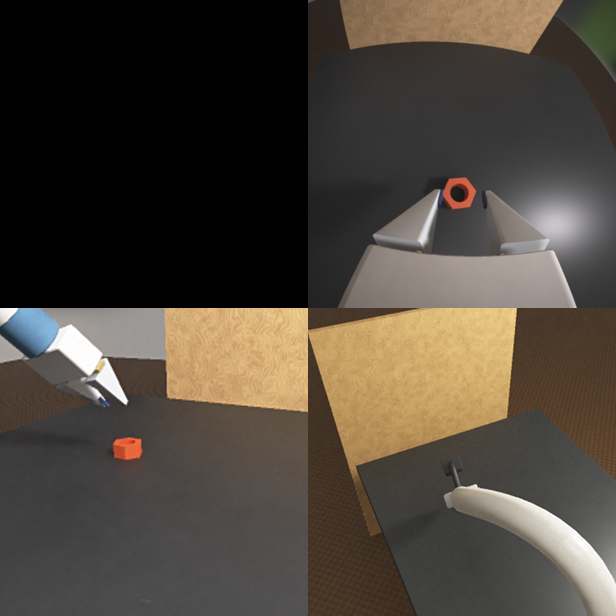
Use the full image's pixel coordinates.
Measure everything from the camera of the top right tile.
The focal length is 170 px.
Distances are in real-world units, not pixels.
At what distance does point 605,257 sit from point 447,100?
42.5 cm

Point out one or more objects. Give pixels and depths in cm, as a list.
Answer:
- nut (465,188): 18.2 cm

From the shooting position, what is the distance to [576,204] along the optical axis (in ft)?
0.73

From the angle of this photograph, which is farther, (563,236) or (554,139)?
(554,139)

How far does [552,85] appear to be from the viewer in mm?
325

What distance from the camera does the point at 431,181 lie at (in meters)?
0.19

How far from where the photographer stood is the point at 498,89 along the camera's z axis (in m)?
0.27

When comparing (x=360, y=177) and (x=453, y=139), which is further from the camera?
(x=453, y=139)

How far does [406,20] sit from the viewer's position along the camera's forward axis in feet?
1.21

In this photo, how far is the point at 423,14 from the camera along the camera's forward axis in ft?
1.20

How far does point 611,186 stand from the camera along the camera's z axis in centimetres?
26.5

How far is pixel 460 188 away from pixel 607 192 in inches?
12.69

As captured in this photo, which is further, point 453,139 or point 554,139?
point 554,139

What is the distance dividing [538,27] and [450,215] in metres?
0.69

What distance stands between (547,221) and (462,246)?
12.4 centimetres

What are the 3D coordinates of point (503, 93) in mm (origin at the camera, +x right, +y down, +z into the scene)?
(72, -104, 268)

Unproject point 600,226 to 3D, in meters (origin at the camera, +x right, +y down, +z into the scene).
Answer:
(0.266, 0.139, 0.220)

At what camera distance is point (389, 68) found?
23.4 centimetres
